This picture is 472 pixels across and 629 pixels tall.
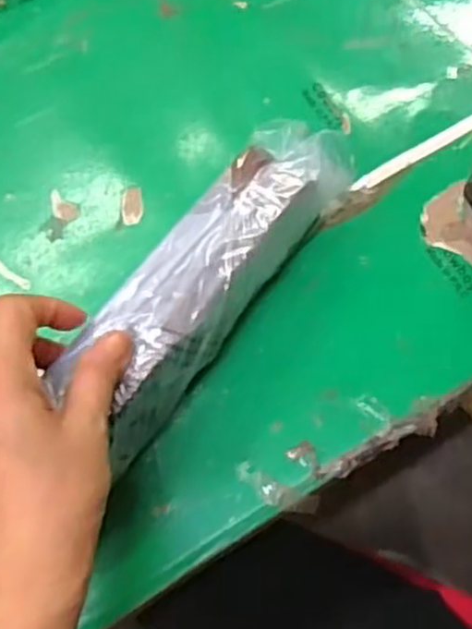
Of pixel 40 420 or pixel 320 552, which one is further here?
pixel 320 552

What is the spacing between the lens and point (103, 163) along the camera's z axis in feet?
1.735

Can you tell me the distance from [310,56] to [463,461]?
72.3 centimetres

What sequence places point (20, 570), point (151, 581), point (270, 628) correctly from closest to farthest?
point (20, 570) < point (151, 581) < point (270, 628)

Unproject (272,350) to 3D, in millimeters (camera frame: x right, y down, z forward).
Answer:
(24, 23, 469)

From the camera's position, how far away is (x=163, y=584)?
433mm

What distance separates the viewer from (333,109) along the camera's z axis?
51.8cm

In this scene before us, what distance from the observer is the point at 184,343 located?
1.367 feet

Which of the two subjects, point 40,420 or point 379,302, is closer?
point 40,420

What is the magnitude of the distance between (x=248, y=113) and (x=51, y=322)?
8.67 inches

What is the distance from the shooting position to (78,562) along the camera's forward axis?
329 mm

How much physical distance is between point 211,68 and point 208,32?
0.099 ft

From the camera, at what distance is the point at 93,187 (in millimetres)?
523

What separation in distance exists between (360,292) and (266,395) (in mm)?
90

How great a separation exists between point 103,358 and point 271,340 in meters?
0.121

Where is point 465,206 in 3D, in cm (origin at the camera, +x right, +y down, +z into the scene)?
(15.6, -7.3, 48.6)

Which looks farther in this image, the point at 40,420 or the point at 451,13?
the point at 451,13

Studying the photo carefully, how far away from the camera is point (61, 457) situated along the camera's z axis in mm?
341

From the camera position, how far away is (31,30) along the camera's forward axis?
0.569 meters

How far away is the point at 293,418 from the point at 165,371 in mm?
87

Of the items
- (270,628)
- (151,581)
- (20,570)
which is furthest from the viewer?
(270,628)

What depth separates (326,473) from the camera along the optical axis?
442 millimetres

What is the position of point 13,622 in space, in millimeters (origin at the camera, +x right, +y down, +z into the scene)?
(-87, 123, 309)
